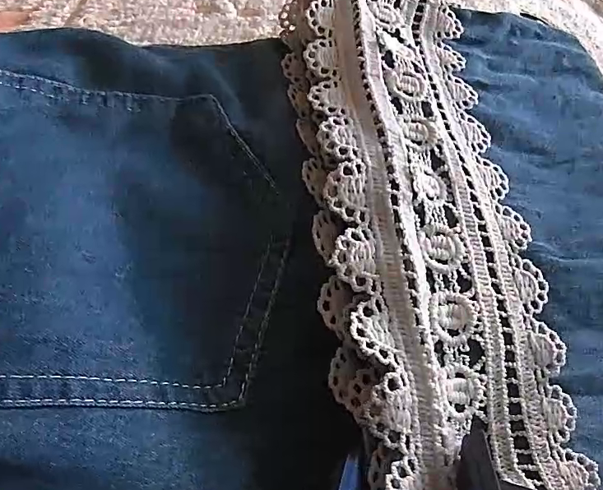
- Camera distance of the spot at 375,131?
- ~14 cm
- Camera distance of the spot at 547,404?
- ~12 cm
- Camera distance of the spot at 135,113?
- ~15 cm
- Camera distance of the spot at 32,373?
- ~10 cm
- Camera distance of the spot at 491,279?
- ~13 cm
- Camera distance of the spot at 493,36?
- ~21 cm
